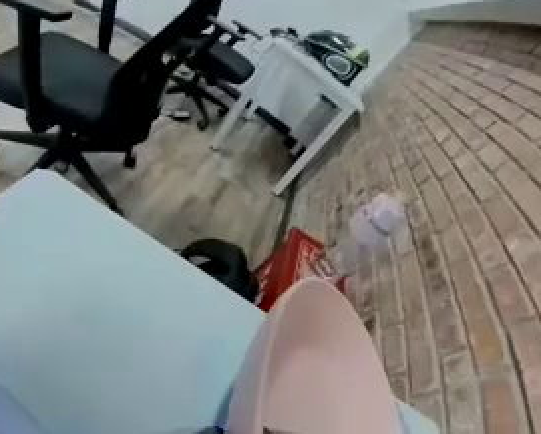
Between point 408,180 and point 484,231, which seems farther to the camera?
point 408,180

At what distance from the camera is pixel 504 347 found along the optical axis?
37.0 centimetres

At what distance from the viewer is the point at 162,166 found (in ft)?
5.095

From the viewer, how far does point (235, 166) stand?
1.968 meters

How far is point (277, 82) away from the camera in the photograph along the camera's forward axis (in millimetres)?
2581

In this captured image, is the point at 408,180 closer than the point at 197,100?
Yes

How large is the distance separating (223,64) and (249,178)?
724 millimetres

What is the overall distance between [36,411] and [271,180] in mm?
2023

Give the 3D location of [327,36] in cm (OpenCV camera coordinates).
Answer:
(35.3, -110.4, 179.9)

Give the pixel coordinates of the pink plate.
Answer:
(303, 377)

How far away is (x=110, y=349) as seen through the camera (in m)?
0.181

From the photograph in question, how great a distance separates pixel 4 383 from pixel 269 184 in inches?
77.36

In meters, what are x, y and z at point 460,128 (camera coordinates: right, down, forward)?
(0.565, -0.282, 0.859)

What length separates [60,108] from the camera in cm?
74.3

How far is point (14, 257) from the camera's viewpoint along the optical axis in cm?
17.9

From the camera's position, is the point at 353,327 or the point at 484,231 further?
the point at 484,231

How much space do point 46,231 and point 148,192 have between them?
1.229m

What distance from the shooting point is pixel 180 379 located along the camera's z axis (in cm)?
19.7
